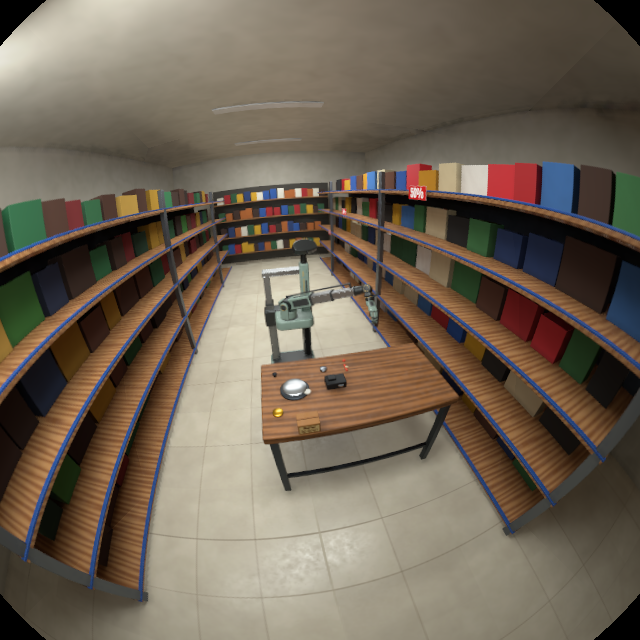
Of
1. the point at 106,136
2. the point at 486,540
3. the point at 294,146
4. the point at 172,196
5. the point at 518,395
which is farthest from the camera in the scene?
the point at 294,146

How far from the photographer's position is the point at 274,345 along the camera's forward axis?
103.43 inches

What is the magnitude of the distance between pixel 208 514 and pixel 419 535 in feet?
5.050

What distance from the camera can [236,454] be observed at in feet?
6.290

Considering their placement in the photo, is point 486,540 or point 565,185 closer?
point 565,185

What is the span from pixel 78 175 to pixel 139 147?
144.5 cm

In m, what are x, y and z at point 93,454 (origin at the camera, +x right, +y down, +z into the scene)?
(-1.622, 0.963, 1.114)

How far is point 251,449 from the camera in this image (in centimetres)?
197.5

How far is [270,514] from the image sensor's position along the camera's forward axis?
56.84 inches

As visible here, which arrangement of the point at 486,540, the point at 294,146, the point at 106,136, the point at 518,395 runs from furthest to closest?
the point at 294,146 > the point at 106,136 > the point at 518,395 > the point at 486,540

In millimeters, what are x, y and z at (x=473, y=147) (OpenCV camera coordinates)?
(2427, -2728, 2842)

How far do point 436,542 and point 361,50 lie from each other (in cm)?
396.9

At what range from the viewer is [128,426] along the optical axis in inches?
55.40

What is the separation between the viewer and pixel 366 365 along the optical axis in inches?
69.95

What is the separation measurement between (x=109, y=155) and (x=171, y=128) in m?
1.537

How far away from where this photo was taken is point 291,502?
1.541 metres

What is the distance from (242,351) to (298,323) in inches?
56.47

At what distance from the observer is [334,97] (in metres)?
2.539

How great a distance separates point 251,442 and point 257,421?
255 millimetres

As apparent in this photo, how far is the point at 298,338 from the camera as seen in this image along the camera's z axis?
3.585 meters

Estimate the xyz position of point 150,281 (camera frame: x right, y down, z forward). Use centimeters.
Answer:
(-211.5, -48.1, 265.7)

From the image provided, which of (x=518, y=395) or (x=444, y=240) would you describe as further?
(x=444, y=240)
